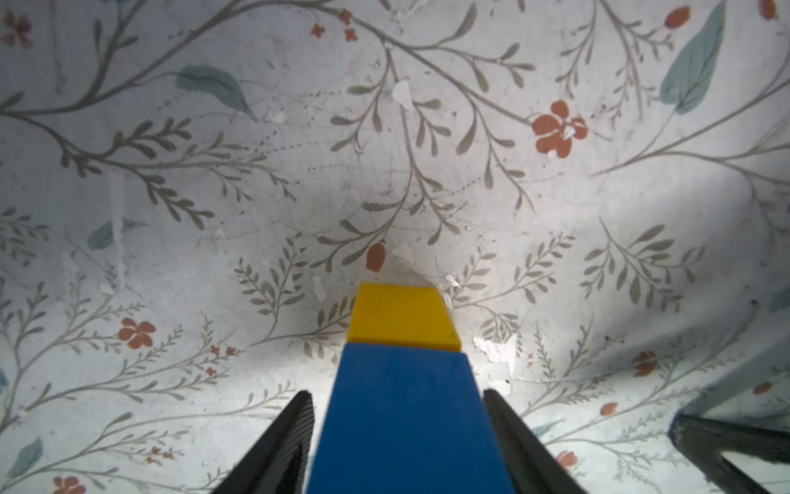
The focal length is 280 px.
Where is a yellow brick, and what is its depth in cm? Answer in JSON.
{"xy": [401, 316], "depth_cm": 8.6}
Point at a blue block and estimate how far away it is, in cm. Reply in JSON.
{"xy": [407, 436], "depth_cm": 5.0}
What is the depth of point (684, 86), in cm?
9.8
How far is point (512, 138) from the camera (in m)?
0.10
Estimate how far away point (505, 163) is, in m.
0.10
